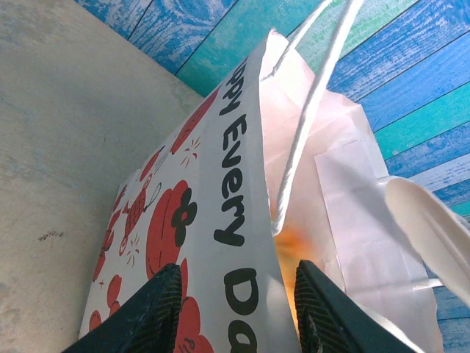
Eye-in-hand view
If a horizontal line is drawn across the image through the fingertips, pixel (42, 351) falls below it.
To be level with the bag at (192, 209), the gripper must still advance 5.6 cm.
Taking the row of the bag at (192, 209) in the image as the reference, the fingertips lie below it.
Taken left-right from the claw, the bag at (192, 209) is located 2.4 cm to the left.
